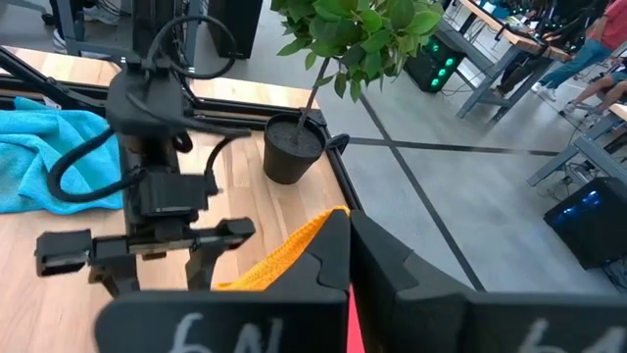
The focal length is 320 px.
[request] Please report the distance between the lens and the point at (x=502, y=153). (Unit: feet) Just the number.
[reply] 10.1
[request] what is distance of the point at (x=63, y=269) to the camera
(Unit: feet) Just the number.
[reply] 0.8
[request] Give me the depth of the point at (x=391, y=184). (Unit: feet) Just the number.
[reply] 7.1
